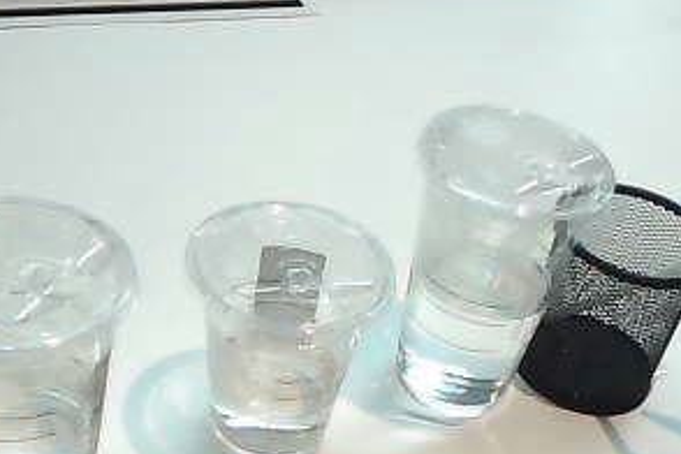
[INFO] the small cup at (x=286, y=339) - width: 8cm
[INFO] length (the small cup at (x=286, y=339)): 12cm
